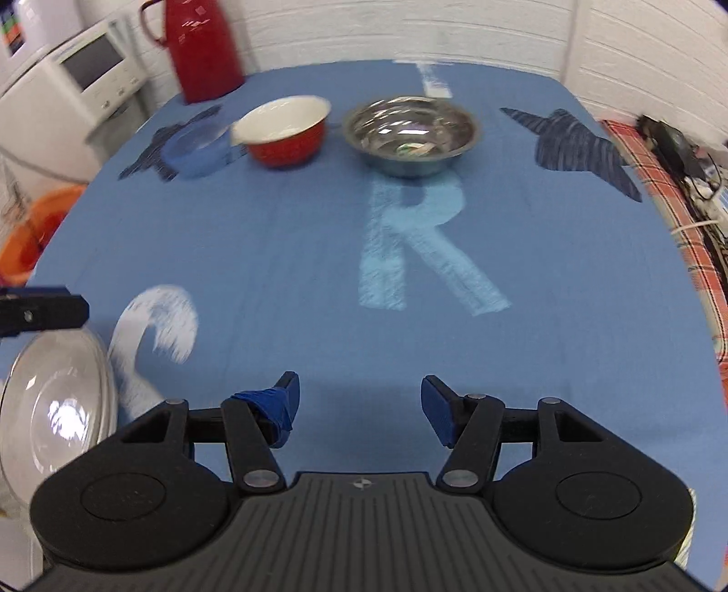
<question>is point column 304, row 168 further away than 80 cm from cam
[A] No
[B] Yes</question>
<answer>A</answer>
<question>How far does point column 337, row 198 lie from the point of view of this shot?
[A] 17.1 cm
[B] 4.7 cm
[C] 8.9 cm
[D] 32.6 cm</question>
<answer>D</answer>
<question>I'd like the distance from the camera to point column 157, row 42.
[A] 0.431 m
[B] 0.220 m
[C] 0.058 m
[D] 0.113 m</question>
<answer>A</answer>
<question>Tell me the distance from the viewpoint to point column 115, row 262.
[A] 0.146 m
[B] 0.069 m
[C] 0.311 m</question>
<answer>C</answer>
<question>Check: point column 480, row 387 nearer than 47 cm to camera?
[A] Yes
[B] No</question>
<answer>A</answer>
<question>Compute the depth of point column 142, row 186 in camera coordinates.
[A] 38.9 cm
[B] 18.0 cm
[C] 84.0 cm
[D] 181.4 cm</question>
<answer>A</answer>
